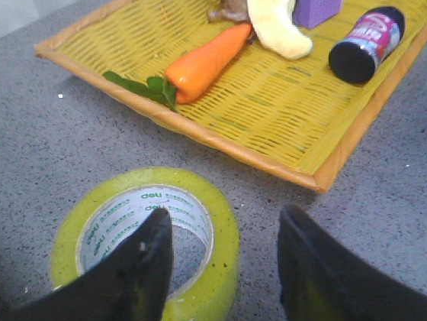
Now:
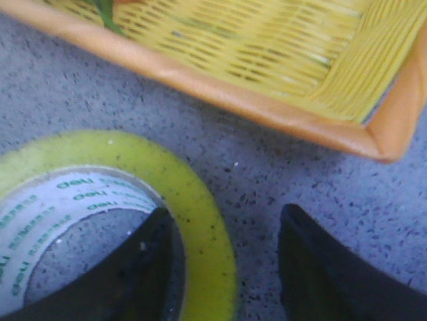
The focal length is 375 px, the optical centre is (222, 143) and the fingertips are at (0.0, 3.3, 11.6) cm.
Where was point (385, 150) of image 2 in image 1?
[319, 183]
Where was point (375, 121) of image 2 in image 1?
[317, 171]
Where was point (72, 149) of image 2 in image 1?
[154, 175]
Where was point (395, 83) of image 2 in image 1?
[330, 155]
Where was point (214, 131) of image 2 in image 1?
[230, 184]
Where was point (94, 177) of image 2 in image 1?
[163, 192]
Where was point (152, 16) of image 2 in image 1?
[197, 113]
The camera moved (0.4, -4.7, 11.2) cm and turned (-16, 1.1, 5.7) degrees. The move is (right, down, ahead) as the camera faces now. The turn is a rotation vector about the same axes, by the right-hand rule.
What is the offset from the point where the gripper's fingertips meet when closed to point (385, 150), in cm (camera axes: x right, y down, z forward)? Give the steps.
Match in image 1: (319, 183)
Lens distortion: small
Corrected for the turn = (319, 183) rotated by (16, -1.1, -5.7) degrees = (311, 68)
Parallax in y = 68 − 150 = -82 px
Pixels from centre = 68 − 143 = -75 px
Depth = (focal length × move down − pixels from centre × move ahead) / parallax = (375 × (-4.7) − (-75) × 11.2) / (-82) = (-1762.5 − (-840)) / (-82) = -922.5 / (-82) = 11.2 cm
Right of the camera = (x − centre x) × depth / focal length = (385 − 222) × 11.2 / 375 = 4.9 cm
Down from the camera = (y − centre y) × depth / focal length = (150 − 143) × 11.2 / 375 = 0.2 cm
From the fingertips = (right, down, depth) − fingertips = (4.9, 0.2, 11.2) − (0.0, 3.3, 11.6) = (4.9, -3.1, -0.4) cm
Between the fingers? no
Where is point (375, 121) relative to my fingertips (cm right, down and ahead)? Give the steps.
Match in image 1: (317, 171)
Lens distortion: small
Corrected for the turn = (317, 171) rotated by (16, -1.1, -5.7) degrees = (308, 56)
Parallax in x = 308 − 375 = -67 px
Pixels from centre = 308 − 222 = 86 px
Depth = (focal length × move right − pixels from centre × move ahead) / parallax = (375 × 0.4 − 86 × 11.2) / (-67) = (150 − 963.2) / (-67) = -813.2 / (-67) = 12.1 cm
Right of the camera = (x − centre x) × depth / focal length = (375 − 222) × 12.1 / 375 = 4.9 cm
Down from the camera = (y − centre y) × depth / focal length = (121 − 143) × 12.1 / 375 = -0.7 cm
From the fingertips = (right, down, depth) − fingertips = (4.9, -0.7, 12.1) − (0.0, 3.3, 11.6) = (4.9, -4.0, 0.5) cm
Between the fingers? no
